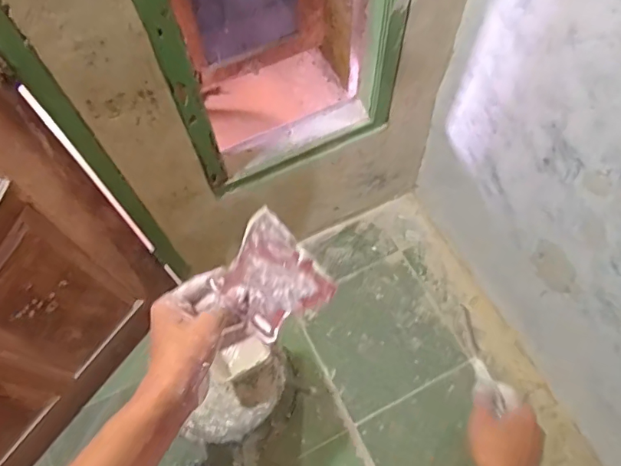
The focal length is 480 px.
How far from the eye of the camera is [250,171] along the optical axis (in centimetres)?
117.4

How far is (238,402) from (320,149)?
631 millimetres

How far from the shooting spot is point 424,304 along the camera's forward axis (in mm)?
1549

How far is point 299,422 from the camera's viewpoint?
54.04 inches

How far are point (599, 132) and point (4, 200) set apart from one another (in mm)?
1010

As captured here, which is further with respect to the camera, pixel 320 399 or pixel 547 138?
pixel 320 399

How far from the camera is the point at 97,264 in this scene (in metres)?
1.093

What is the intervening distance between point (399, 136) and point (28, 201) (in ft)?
2.995

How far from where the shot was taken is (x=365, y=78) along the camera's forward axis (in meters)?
1.177

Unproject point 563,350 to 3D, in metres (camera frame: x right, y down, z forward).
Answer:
(0.702, 0.327, 1.347)

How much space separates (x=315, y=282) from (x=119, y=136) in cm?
53.2

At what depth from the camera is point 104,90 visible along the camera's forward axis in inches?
30.30

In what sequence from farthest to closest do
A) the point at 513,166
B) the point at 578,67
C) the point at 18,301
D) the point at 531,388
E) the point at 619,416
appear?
the point at 531,388
the point at 619,416
the point at 513,166
the point at 18,301
the point at 578,67

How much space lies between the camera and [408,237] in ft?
5.321

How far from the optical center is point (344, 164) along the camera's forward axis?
4.298 ft

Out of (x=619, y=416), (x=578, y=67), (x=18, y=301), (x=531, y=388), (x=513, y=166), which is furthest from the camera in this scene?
(x=531, y=388)

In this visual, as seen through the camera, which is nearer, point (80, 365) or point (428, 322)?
point (80, 365)

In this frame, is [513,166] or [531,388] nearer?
[513,166]

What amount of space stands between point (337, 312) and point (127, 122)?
0.914 meters

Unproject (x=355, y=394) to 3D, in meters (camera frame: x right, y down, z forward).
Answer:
(0.136, 0.489, 1.470)

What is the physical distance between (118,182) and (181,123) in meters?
0.180

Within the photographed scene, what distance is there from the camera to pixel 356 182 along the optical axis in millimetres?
1461

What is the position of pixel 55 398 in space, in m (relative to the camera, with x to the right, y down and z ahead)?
(-0.666, 0.432, 1.268)
